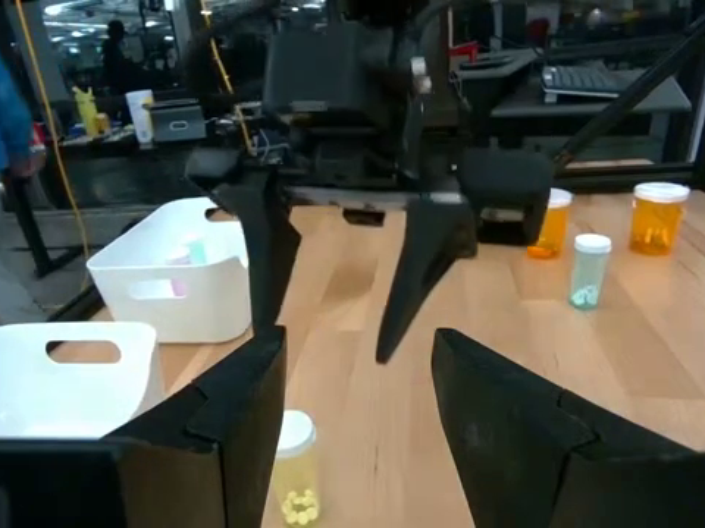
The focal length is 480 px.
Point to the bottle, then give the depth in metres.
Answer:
(293, 473), 0.244 metres

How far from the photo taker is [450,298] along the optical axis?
474mm

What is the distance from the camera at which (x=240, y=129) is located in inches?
82.14

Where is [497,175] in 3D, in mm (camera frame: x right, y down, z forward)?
(67, -41, 226)

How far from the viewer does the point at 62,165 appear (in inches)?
81.79

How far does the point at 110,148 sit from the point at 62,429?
1.97m

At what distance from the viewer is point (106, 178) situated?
3153 mm

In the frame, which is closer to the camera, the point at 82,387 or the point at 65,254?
the point at 82,387

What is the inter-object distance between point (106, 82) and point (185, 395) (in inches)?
132.58

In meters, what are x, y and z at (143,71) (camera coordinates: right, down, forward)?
(-1.293, -1.192, 2.845)

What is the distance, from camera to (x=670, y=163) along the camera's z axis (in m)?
0.73

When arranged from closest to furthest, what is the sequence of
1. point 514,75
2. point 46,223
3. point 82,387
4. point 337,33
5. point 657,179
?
point 337,33 < point 82,387 < point 657,179 < point 514,75 < point 46,223

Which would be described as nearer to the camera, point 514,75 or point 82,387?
point 82,387

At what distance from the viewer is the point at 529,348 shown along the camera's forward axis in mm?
393

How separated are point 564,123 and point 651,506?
1.08 m

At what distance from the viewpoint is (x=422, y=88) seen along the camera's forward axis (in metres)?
0.21

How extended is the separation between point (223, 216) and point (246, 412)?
0.54 m

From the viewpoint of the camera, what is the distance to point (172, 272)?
38.8cm
